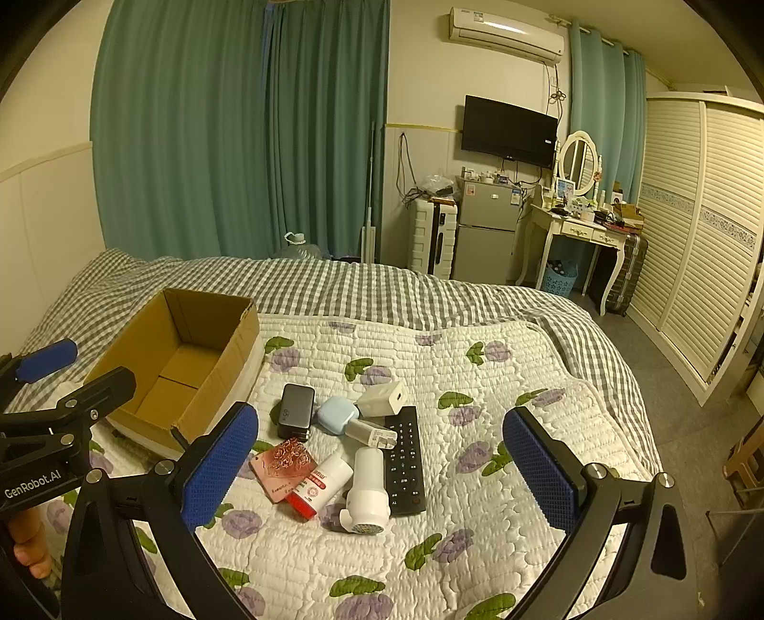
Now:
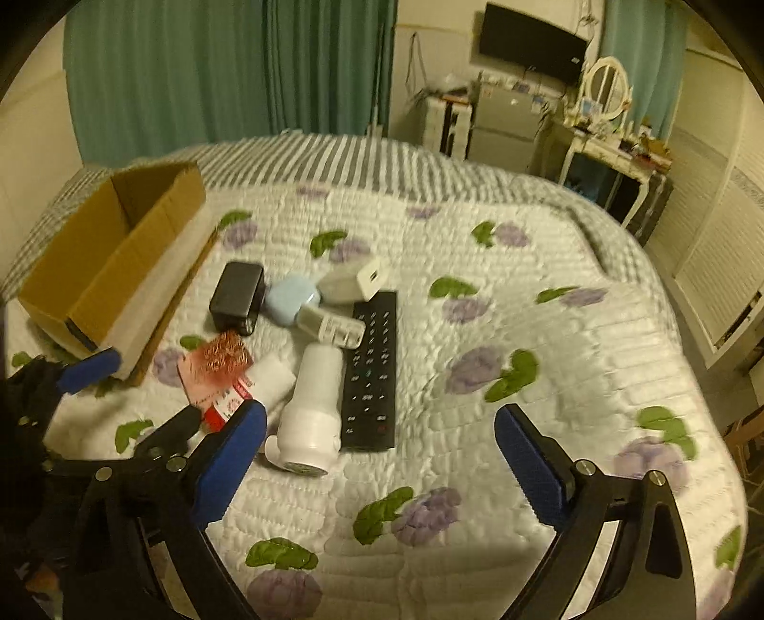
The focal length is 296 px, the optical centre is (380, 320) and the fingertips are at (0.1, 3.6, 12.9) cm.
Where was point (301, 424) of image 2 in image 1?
[363, 499]
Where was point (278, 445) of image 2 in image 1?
[350, 515]
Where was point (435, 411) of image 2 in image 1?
[450, 485]
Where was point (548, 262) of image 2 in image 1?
[525, 370]
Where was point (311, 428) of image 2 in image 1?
[371, 501]
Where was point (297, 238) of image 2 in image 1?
[334, 364]
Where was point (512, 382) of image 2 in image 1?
[499, 462]
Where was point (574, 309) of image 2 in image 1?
[540, 408]
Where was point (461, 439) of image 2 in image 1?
[469, 501]
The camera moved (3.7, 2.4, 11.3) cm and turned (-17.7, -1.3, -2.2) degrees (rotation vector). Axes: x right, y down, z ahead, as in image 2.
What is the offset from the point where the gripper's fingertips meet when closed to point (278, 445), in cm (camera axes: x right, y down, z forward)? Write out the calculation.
In image 1: (350, 515)
Lens distortion: large, but it has little effect on this depth
Corrected for the turn = (350, 515) rotated by (17.7, 1.3, 2.2) degrees = (355, 402)
Disparity in x = 355 − 278 = 77 px
Pixels from centre = 355 − 380 = -25 px
Depth = (focal length × move right − pixels from centre × move ahead) ÷ disparity = (296 × 3.7 − (-25) × 11.3) ÷ 77 = (1095.2 − (-282.5)) ÷ 77 = 1377.7 ÷ 77 = 17.9 cm
Right of the camera ≈ -6.9 cm
Down from the camera ≈ 8.5 cm
From the fingertips = (right, down, depth) − fingertips = (-6.9, 8.5, 17.9) − (0.1, 3.6, 12.9) = (-7.0, 4.9, 5.0) cm
Between the fingers? no
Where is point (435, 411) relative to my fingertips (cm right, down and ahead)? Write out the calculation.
In image 1: (450, 485)
Lens distortion: too large to triangulate
Depth by eye ≈ 20.1 cm
Right of the camera ≈ 3.9 cm
Down from the camera ≈ 6.5 cm
From the fingertips = (right, down, depth) − fingertips = (3.9, 6.5, 20.1) − (0.1, 3.6, 12.9) = (3.8, 2.9, 7.2) cm
Between the fingers? no
